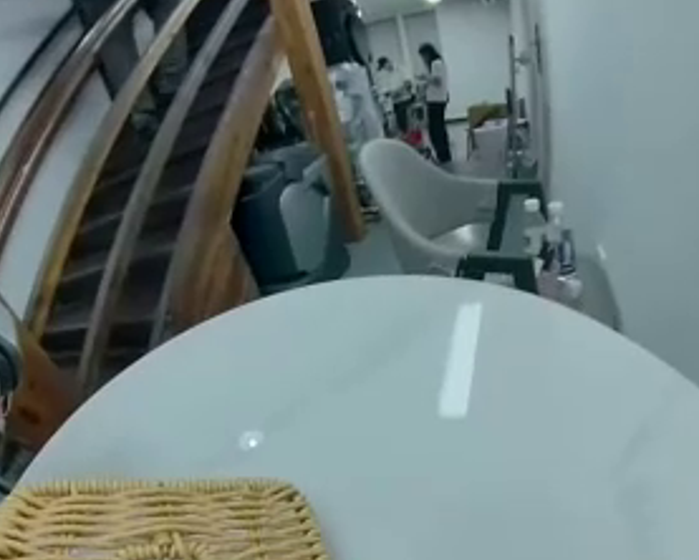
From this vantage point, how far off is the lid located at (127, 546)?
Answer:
around 10.3 centimetres
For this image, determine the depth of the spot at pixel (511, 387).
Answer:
around 22.5 centimetres
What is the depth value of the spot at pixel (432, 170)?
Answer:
around 102.3 centimetres
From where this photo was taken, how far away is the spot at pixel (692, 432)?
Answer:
around 15.7 centimetres
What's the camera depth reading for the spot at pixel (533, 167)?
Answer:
around 335.5 centimetres
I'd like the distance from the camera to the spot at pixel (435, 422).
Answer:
around 21.4 centimetres
